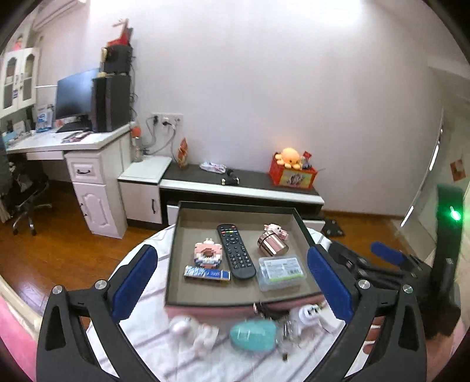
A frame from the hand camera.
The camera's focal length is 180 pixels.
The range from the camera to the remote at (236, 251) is 0.34m.
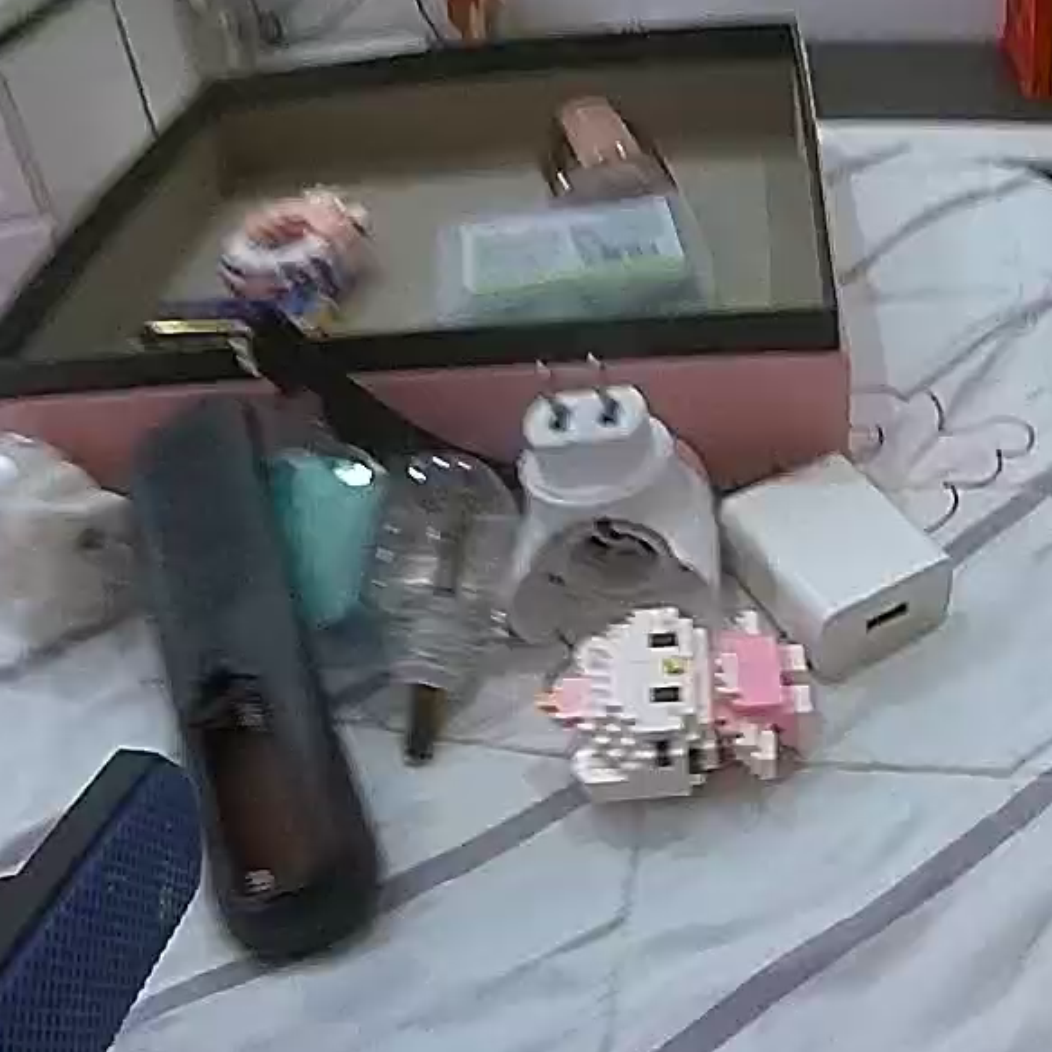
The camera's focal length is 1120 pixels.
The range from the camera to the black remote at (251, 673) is 0.24m.
